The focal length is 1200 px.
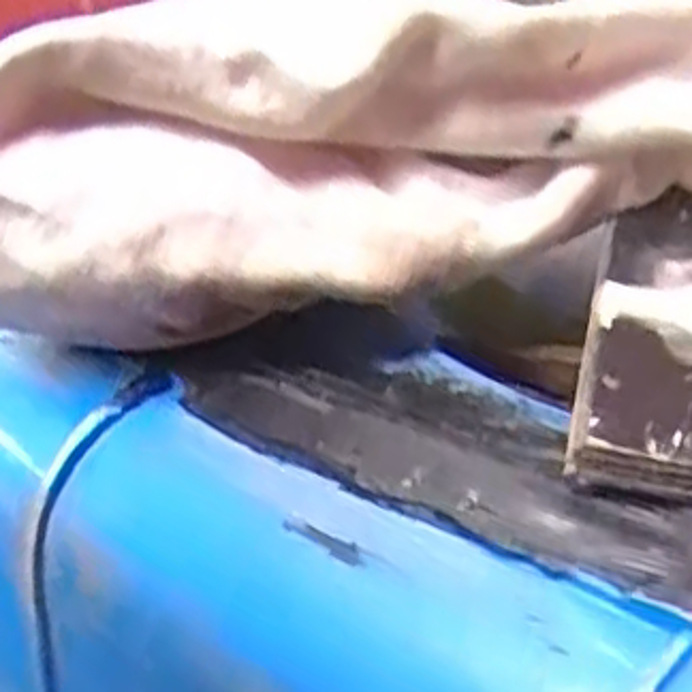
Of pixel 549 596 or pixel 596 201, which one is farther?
pixel 596 201

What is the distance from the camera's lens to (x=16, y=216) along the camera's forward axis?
22.7 cm

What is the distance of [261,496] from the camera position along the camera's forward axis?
210 mm

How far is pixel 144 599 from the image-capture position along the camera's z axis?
0.214 meters

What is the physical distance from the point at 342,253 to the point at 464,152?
0.038 m

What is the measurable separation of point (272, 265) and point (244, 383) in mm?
24

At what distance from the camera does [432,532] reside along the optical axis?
19.3 cm

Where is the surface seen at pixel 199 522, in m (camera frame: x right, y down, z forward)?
(-0.026, 0.031, 0.214)

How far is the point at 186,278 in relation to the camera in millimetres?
226

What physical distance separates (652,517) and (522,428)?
0.120 feet

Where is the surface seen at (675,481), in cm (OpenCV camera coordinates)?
(5.2, 2.1, 18.6)

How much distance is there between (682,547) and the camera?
177 millimetres

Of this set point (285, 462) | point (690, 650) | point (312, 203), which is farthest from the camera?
point (312, 203)

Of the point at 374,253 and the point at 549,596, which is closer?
the point at 549,596

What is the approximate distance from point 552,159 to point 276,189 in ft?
0.190

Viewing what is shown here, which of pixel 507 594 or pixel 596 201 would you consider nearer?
pixel 507 594

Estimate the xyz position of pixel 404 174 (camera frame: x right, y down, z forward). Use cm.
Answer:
(1.2, -3.5, 24.7)

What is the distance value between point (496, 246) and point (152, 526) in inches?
3.44

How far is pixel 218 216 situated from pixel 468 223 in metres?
0.050

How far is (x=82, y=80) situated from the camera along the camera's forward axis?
0.231m

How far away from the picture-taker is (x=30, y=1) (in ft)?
3.471

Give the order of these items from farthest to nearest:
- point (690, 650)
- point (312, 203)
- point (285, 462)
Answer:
point (312, 203)
point (285, 462)
point (690, 650)

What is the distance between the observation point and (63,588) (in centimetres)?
23.5
